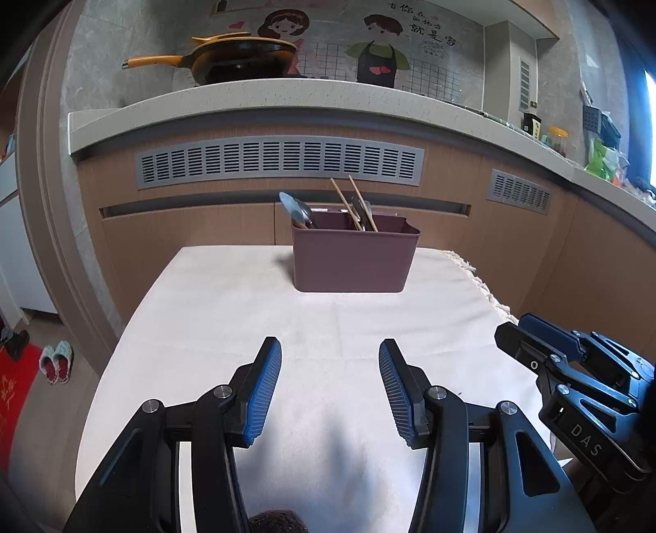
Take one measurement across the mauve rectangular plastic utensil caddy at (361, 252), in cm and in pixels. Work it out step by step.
Physical size ≈ 17.7 cm
Edges: (293, 251), (413, 253)
Size in pixels = √((413 − 293)² + (253 − 251)²) = 120 px
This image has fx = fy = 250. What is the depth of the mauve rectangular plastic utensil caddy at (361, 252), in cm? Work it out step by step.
Distance = focal length × physical size ÷ size in pixels = 250 × 17.7 ÷ 120 = 36.9 cm
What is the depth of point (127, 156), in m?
0.35
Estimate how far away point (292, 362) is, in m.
0.27
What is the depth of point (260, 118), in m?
0.37
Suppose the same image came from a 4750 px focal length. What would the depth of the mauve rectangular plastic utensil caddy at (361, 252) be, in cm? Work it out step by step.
Distance = focal length × physical size ÷ size in pixels = 4750 × 17.7 ÷ 120 = 700.6 cm
